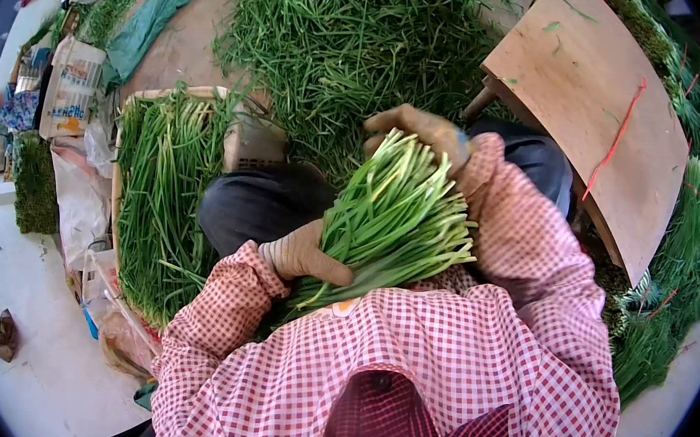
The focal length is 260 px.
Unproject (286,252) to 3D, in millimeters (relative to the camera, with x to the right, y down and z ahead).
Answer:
(-76, 41, 307)

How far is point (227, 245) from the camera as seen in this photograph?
0.377m

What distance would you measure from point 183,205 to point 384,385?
53.1 cm

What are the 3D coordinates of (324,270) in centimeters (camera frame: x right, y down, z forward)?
(-2.8, 5.9, 29.1)

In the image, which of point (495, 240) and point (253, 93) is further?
point (253, 93)

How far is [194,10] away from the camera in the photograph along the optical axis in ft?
2.507

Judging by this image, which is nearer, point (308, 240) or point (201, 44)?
point (308, 240)

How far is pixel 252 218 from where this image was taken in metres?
0.383

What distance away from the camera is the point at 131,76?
0.881 meters

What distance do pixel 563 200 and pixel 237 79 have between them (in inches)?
39.58

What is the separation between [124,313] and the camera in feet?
2.107

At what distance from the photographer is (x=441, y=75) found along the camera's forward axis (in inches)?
24.47

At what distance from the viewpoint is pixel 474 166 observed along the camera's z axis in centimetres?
25.2

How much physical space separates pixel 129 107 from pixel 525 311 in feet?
2.989

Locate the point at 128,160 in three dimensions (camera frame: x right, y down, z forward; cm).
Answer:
(-64.0, -16.0, 53.7)

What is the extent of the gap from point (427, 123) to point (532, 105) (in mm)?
224

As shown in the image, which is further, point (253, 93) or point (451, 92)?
point (253, 93)

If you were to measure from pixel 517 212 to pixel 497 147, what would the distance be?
0.252 ft

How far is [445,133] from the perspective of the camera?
25.1 centimetres

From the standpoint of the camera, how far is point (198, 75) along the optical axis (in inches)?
33.06

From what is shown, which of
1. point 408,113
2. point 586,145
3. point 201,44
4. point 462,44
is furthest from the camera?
point 201,44

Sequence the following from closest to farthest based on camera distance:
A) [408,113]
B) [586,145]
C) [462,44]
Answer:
1. [408,113]
2. [586,145]
3. [462,44]

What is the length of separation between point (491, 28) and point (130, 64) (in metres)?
1.663
